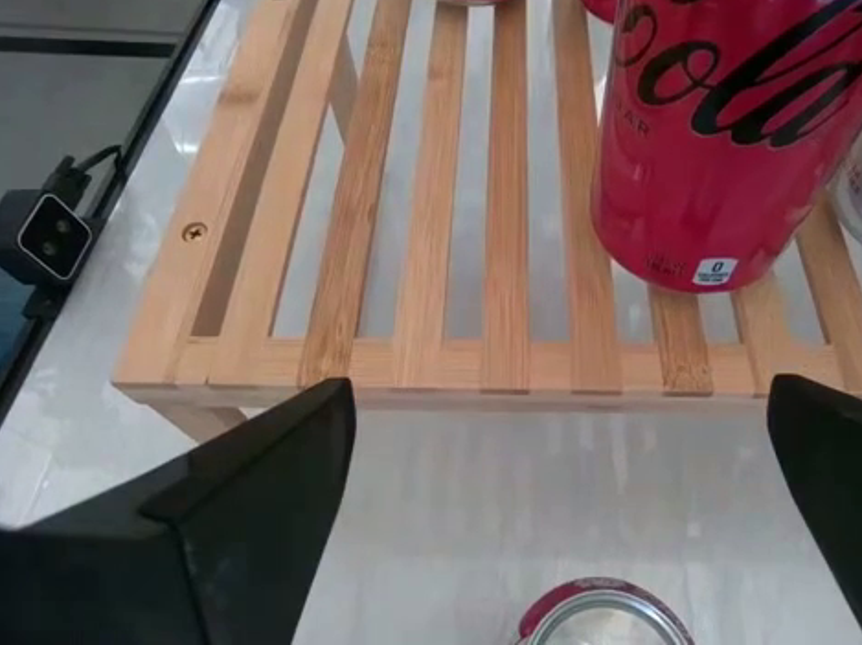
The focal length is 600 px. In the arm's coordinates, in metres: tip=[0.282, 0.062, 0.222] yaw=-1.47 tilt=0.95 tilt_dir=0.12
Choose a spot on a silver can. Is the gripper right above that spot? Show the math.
Silver can: pixel (594, 611)
Going straight down, the gripper lands at: (542, 602)
Offset right in the picture ≈ 0.014 m
Offset up in the picture ≈ -0.020 m
Picture right, in the arm's axes = (cos(yaw), sin(yaw)) = (cos(-1.47), sin(-1.47)) = (0.101, -0.995)
Picture up, in the arm's axes = (-sin(yaw), cos(yaw)) = (0.995, 0.101)
Move = offset right · picture right + offset up · picture up = 0.014 · (0.101, -0.995) + (-0.020) · (0.995, 0.101) = (-0.018, -0.016) m
New position = tip + move = (0.282, 0.062) + (-0.018, -0.016) = (0.264, 0.046) m
Distance to move = √((-0.018)² + (-0.016)²) = 0.024 m
Lined up (within 0.02 m)? 0.024 ≥ 0.02, so no
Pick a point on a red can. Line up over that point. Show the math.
Red can: pixel (754, 67)
Going straight down, the gripper lands at: (542, 602)
Offset right in the picture ≈ 0.038 m
Offset up in the picture ≈ 0.059 m
Picture right, in the arm's axes = (cos(yaw), sin(yaw)) = (cos(-1.47), sin(-1.47)) = (0.101, -0.995)
Picture up, in the arm's axes = (-sin(yaw), cos(yaw)) = (0.995, 0.101)
Move = offset right · picture right + offset up · picture up = 0.038 · (0.101, -0.995) + 0.059 · (0.995, 0.101) = (0.063, -0.032) m
New position = tip + move = (0.282, 0.062) + (0.063, -0.032) = (0.345, 0.030) m
Distance to move = √(0.063² + (-0.032)²) = 0.071 m
Lined up already (within 0.02 m)? 0.071 ≥ 0.02, so no
